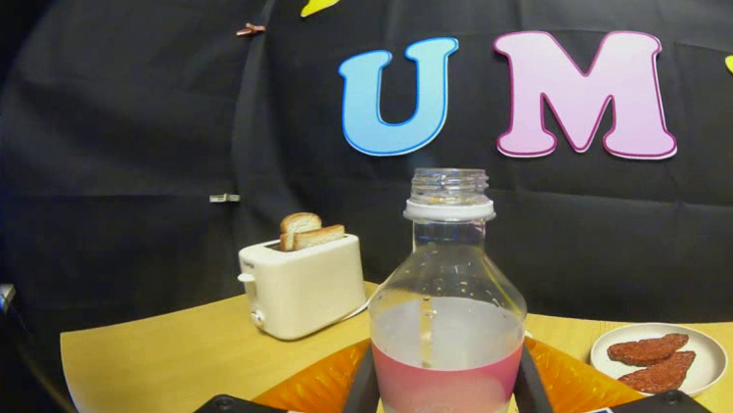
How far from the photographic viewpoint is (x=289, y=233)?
545mm

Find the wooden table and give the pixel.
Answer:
(169, 362)

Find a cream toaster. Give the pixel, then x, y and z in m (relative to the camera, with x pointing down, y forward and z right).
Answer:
(301,286), at (0.140, 0.484, -0.106)

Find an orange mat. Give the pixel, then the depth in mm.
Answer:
(321,382), 103 mm

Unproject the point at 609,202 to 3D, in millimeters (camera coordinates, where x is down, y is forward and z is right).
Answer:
(-10, 436, 411)

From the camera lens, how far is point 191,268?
3.245 ft

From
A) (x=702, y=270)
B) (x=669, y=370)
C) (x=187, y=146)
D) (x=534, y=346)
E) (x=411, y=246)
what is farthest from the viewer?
(x=187, y=146)

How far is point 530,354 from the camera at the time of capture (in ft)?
0.352

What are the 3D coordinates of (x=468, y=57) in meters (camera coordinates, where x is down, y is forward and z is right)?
(-0.366, 0.587, 0.195)

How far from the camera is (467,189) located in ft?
0.327

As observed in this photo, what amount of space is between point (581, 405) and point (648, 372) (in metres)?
0.346

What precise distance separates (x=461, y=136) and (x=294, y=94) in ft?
1.953

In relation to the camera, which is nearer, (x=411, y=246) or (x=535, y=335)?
(x=535, y=335)

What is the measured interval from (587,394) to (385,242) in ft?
2.216

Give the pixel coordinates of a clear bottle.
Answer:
[447,333]

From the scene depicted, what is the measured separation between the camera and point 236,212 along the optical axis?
1.077 m

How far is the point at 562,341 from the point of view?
0.378 metres

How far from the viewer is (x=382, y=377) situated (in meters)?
0.108

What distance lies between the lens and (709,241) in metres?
0.310

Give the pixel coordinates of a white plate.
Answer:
[703, 357]

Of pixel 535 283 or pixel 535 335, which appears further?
pixel 535 283

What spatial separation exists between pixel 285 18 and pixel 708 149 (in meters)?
1.378
